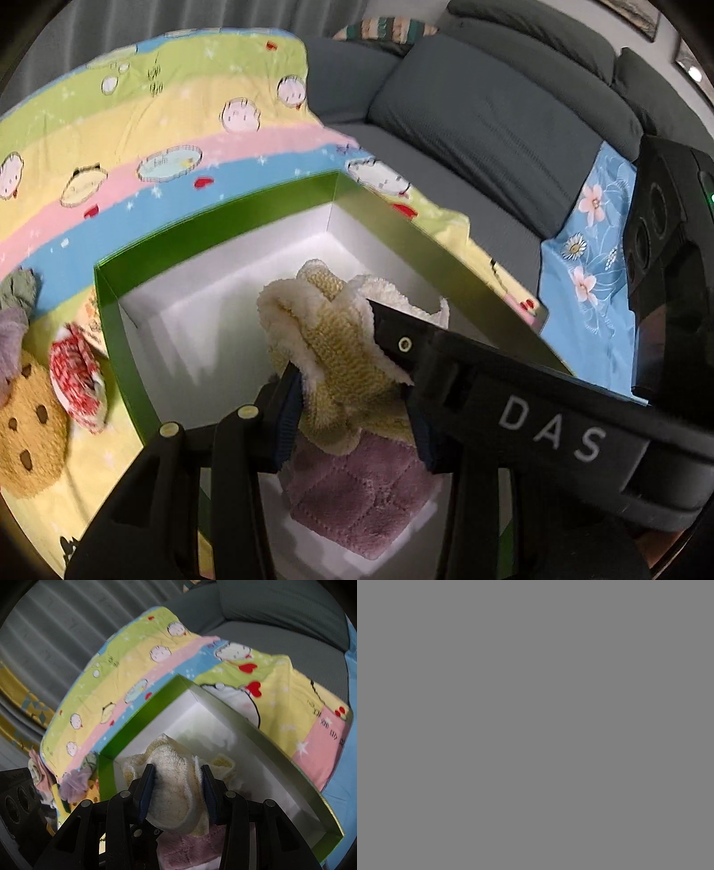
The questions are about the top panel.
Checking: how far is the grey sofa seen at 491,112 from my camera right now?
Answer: 45.7 cm
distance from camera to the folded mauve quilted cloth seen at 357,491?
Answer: 11.9 cm
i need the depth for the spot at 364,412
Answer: 10.1 cm
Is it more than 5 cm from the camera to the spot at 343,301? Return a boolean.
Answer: true
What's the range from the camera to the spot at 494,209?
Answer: 49.3 cm
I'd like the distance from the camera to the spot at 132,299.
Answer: 13.9 cm
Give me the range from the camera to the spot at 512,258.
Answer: 38.7 cm
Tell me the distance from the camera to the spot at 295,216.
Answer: 21.4 cm
